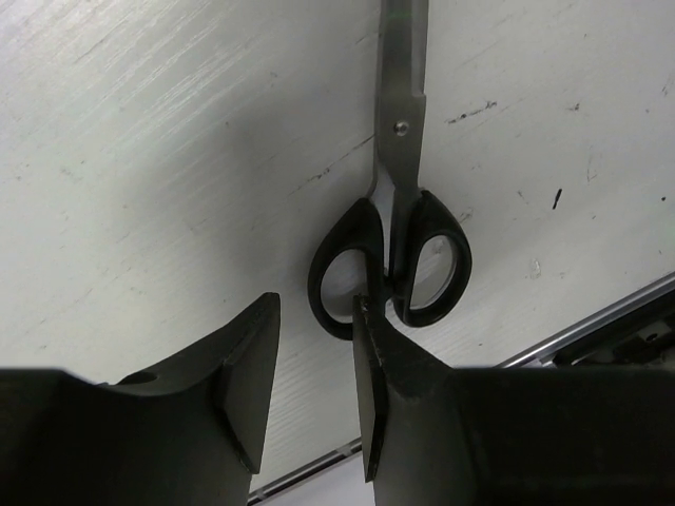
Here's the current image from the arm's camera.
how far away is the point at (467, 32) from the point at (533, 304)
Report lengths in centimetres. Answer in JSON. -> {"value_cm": 13}
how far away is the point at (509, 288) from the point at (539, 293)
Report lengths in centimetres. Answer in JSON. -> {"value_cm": 2}
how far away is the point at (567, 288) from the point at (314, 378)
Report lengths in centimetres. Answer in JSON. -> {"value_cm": 13}
